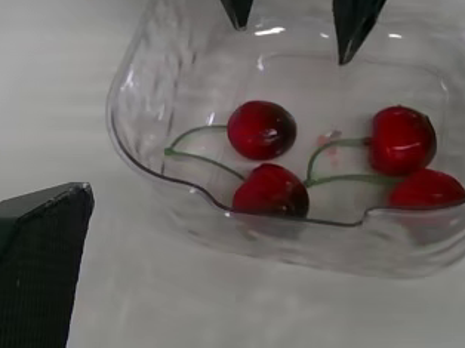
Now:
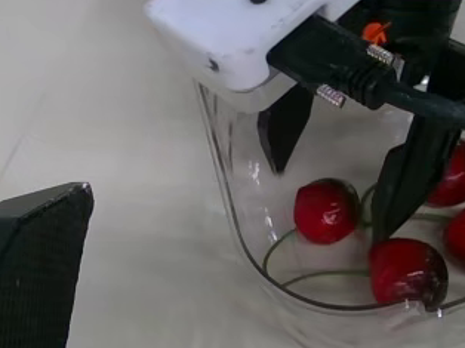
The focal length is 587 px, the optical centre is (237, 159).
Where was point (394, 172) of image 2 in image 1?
moved
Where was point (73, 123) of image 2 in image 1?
[31, 46]
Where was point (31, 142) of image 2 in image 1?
out of view
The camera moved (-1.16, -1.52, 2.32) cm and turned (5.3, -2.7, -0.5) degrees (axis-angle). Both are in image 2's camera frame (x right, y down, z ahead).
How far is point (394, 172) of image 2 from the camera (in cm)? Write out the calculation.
Same point in image 1: it moved, so can't triangulate
Estimated depth ≈ 22.7 cm
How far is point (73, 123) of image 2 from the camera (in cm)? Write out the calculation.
Same point in image 1: (31, 46)
Lens distortion: small
Corrected for the turn = (31, 46) rotated by (-5.3, 2.7, 0.5) degrees = (65, 101)
Shift in y = 101 - 123 = -22 px
Pixels from centre = 101 - 159 = -58 px
Depth = (focal length × move down - pixels from centre × move ahead) / shift = (587 × (-1.52) - (-58) × 2.32) / (-22) = (-892.24 - (-134.56)) / (-22) = -757.68 / (-22) = 34.4 cm
